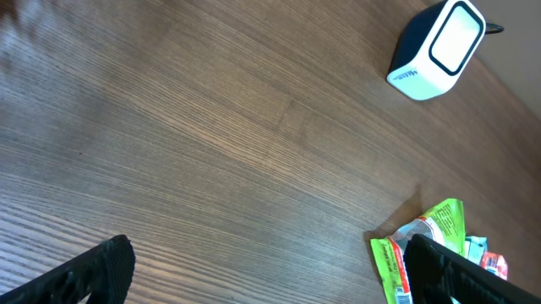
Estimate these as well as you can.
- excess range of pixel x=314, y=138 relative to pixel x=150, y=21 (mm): 85
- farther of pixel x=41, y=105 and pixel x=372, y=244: pixel x=372, y=244
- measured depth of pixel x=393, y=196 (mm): 435
